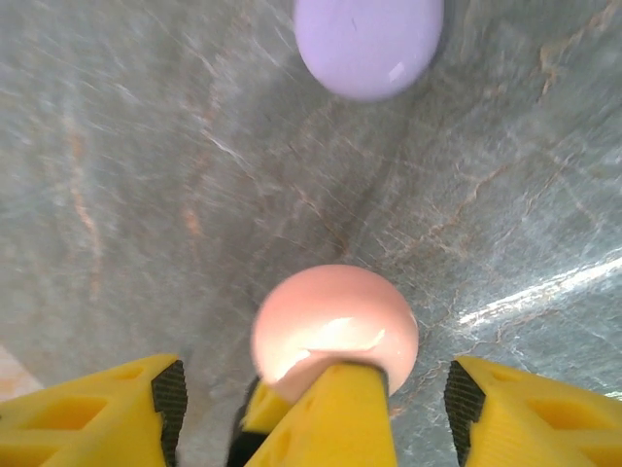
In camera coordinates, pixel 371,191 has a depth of 16.6 cm.
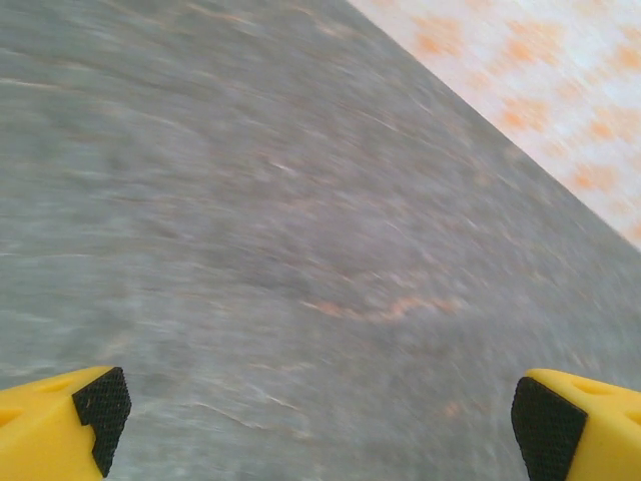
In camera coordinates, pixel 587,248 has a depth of 54.1 cm.
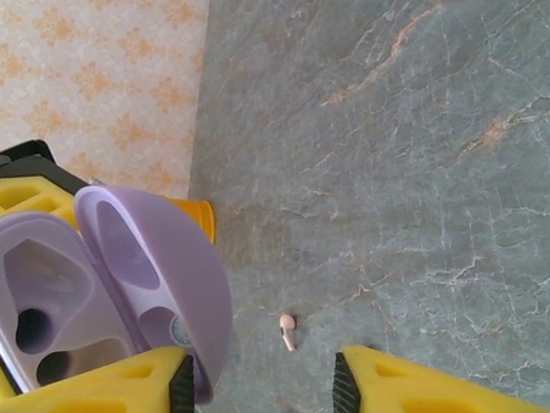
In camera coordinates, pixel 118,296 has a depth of 9.6 cm.
